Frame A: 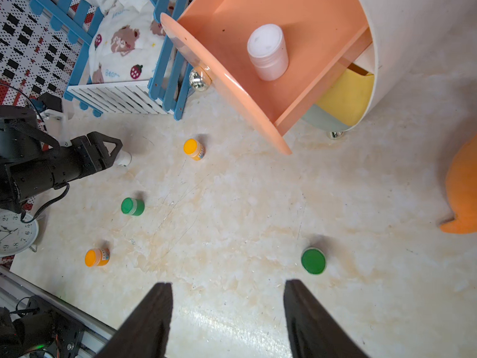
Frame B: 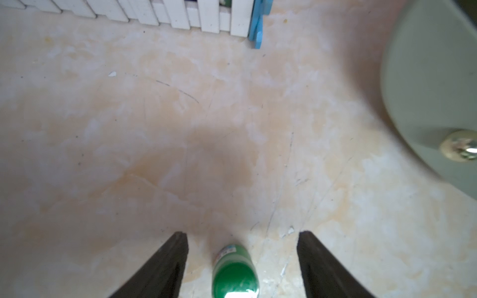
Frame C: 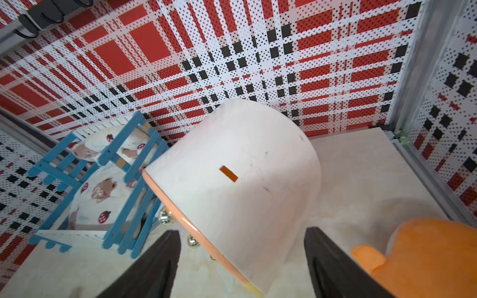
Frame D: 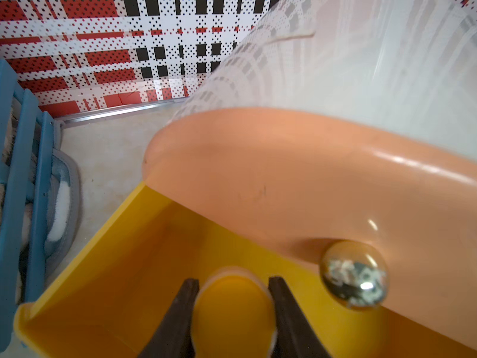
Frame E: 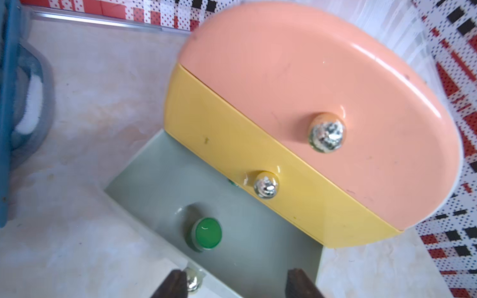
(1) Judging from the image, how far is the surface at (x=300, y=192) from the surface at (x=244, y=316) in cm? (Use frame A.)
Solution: 20.6 centimeters
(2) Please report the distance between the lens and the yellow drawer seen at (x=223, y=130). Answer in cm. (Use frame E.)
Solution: 17.1 centimeters
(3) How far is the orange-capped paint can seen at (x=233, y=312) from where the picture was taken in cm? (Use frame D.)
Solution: 7.4 centimeters
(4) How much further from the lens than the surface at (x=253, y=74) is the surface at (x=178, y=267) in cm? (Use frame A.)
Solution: 16.6 centimeters
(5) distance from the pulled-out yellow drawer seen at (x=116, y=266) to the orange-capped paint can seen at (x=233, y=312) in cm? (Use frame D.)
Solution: 8.8 centimeters
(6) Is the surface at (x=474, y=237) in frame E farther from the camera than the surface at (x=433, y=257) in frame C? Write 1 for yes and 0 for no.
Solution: 1
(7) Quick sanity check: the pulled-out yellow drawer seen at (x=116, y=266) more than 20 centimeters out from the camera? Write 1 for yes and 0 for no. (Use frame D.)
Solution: 0
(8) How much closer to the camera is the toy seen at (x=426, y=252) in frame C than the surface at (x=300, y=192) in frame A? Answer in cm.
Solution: 15.1 centimeters
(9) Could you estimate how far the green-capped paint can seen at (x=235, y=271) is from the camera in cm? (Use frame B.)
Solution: 11.1 centimeters
